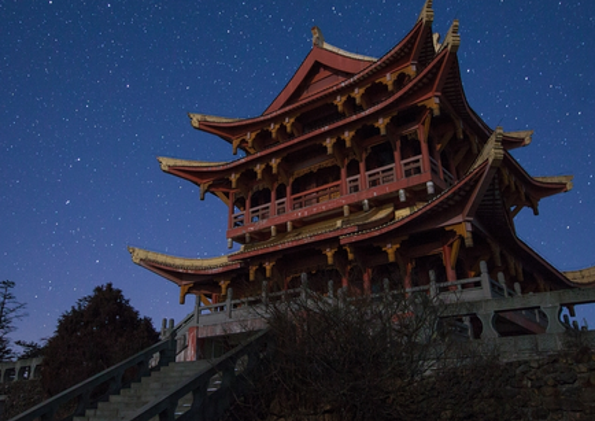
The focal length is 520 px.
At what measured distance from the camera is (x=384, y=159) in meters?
21.3

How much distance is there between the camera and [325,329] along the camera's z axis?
8.37 metres

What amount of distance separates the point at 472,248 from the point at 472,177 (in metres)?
3.70

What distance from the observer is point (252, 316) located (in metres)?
14.8

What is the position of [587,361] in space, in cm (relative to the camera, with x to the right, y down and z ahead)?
(462, 240, 846)

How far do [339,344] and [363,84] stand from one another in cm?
1550

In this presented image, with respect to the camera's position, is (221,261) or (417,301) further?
(221,261)

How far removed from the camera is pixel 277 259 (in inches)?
798

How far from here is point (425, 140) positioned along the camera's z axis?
19194 millimetres

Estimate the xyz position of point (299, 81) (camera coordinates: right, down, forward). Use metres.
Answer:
(0.08, -6.15, 24.53)

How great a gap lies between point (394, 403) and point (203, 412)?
350 cm

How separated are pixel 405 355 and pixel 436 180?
11770mm

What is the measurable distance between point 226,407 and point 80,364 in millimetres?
7052

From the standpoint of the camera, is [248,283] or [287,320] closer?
[287,320]

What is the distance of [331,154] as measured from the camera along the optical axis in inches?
828

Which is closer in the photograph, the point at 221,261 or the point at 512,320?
the point at 512,320

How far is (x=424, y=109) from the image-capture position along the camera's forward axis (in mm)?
19463

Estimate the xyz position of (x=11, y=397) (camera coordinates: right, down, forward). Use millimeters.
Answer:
(-12184, 7932, 21599)

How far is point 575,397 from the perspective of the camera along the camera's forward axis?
8286 millimetres

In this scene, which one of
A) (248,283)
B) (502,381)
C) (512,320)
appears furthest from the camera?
(248,283)

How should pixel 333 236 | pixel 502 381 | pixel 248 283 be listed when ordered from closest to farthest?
pixel 502 381, pixel 333 236, pixel 248 283

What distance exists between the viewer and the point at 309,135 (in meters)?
21.2

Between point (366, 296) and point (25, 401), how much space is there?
18.3 m
